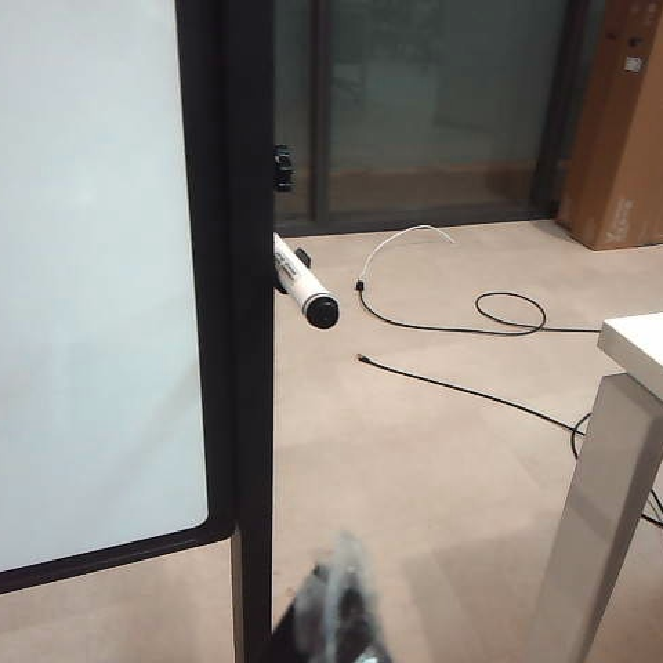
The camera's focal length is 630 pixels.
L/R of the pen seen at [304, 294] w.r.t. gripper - left
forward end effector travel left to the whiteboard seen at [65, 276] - 18.6 centimetres
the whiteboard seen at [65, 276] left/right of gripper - left
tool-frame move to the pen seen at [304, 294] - left: 3.3 centimetres; down: 4.8 centimetres; forward: 17.8 centimetres
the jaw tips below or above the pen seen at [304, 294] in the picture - below
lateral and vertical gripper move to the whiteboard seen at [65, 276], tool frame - left: 14.0 centimetres; down: 4.5 centimetres
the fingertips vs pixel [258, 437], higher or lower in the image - lower
